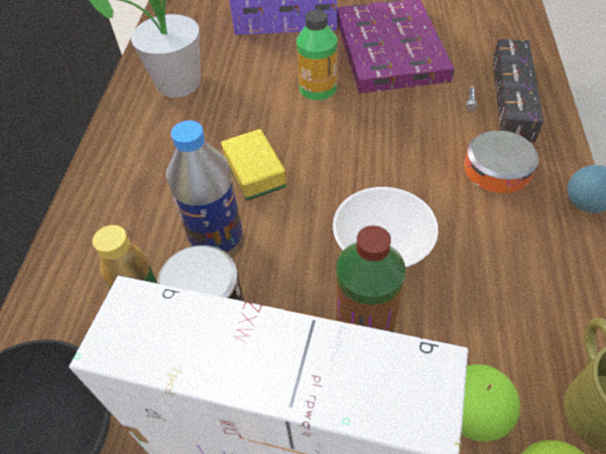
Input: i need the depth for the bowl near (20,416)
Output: around 53.5 centimeters
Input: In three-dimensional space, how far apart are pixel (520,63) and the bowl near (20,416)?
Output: around 76.5 centimeters
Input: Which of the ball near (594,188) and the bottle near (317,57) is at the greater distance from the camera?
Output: the bottle
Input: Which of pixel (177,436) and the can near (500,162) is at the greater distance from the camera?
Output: the can near (500,162)
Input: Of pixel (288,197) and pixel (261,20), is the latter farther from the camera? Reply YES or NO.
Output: YES
